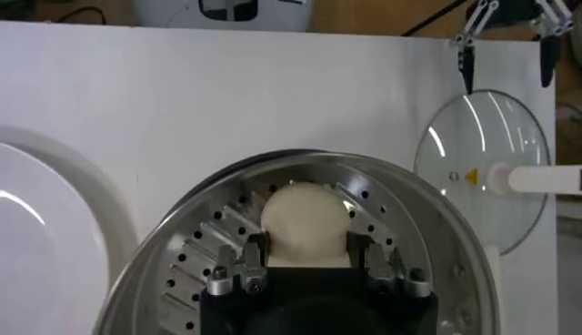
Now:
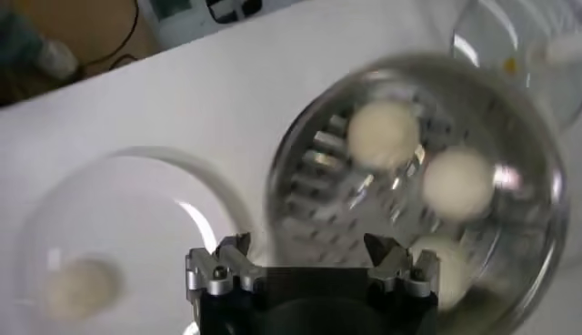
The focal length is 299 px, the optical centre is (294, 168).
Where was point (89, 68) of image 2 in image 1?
[42, 6]
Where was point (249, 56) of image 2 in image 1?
[210, 70]
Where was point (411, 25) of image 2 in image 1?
[394, 98]
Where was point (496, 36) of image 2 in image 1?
[469, 139]
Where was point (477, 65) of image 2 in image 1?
[444, 161]
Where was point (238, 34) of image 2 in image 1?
[206, 41]
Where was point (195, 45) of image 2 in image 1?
[150, 34]
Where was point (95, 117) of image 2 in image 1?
out of view
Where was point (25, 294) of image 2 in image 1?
out of view
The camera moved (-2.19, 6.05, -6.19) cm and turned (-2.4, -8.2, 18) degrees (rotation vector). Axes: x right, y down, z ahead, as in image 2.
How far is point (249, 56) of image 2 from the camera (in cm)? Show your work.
Same point in image 1: (210, 70)
Lens distortion: small
With the camera's turn undone = (210, 70) rotated by (2.4, 8.2, -18) degrees = (226, 84)
Disparity in y = 84 − 56 = 28 px
Pixels from centre = 84 − 168 = -84 px
Depth = (focal length × move down − pixels from centre × move ahead) ÷ disparity = (299 × 6.05 − (-84) × (-6.19)) ÷ 28 = (1808.95 − 519.96) ÷ 28 = 1288.99 ÷ 28 = 46.0 cm
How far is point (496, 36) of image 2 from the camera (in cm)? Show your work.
Same point in image 1: (469, 139)
Lens distortion: small
With the camera's turn undone = (469, 139) rotated by (2.4, 8.2, -18) degrees = (511, 57)
Disparity in y = 57 − 36 = 21 px
Pixels from centre = 57 − 168 = -111 px
Depth = (focal length × move down − pixels from centre × move ahead) ÷ disparity = (299 × 6.05 − (-111) × (-6.19)) ÷ 21 = (1808.95 − 687.09) ÷ 21 = 1121.86 ÷ 21 = 53.4 cm
